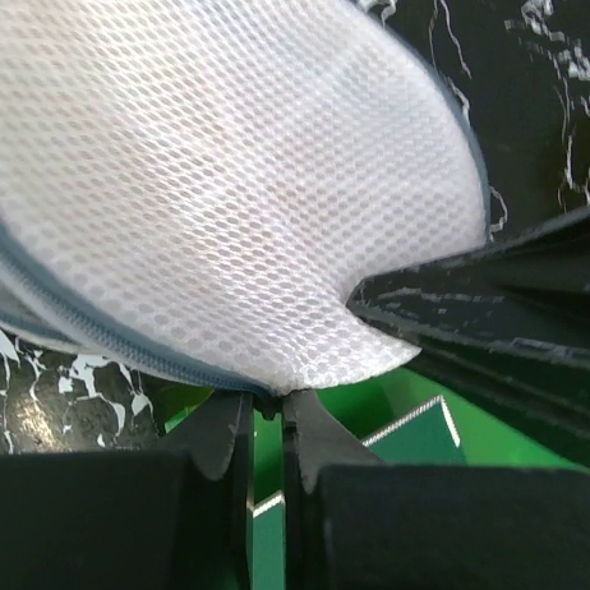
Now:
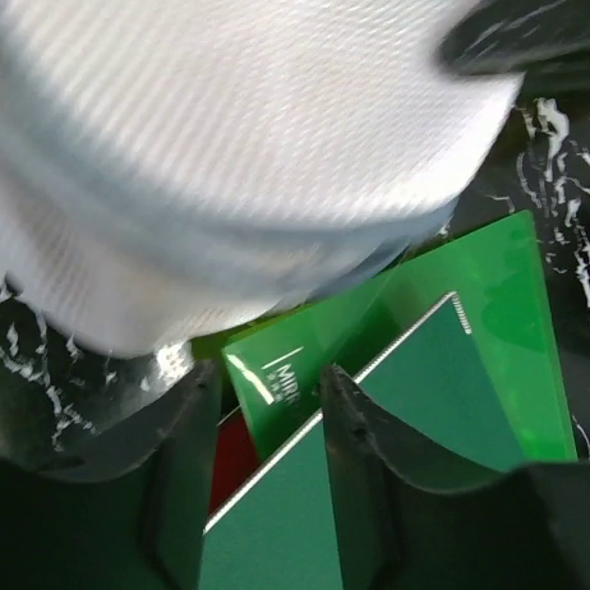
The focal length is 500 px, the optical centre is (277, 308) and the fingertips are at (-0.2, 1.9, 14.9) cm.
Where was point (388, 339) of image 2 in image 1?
[384, 419]
